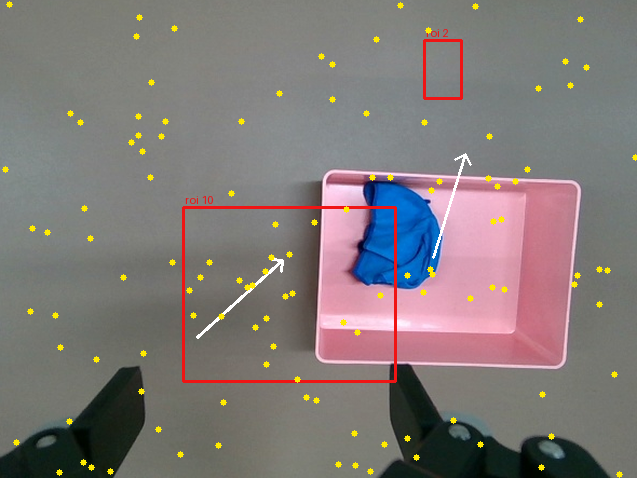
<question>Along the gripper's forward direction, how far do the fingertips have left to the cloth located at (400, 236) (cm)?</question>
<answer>42 cm</answer>
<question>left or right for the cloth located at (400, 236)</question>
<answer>right</answer>
